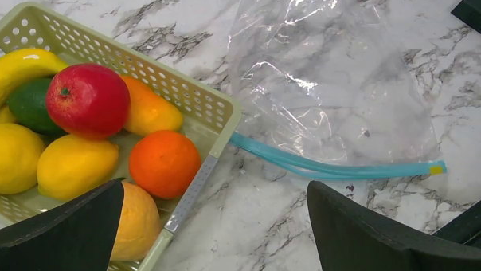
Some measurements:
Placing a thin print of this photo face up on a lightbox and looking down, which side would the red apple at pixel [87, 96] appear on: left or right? left
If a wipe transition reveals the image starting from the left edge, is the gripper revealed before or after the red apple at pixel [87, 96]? after
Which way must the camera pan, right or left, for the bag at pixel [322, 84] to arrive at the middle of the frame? right
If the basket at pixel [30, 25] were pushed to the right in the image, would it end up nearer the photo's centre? yes
